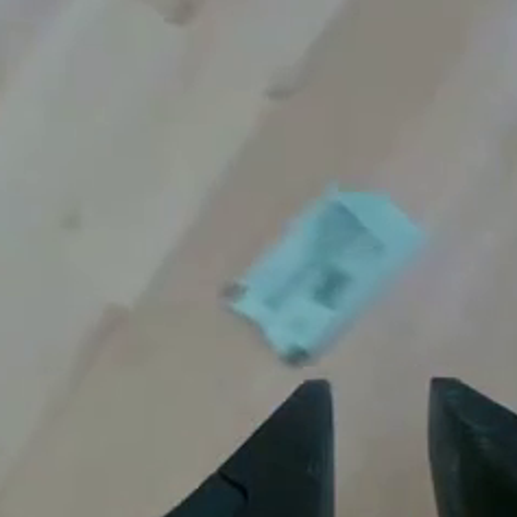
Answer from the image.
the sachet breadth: 1.4 in.
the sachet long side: 2.3 in.
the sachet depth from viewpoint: 8.9 in.
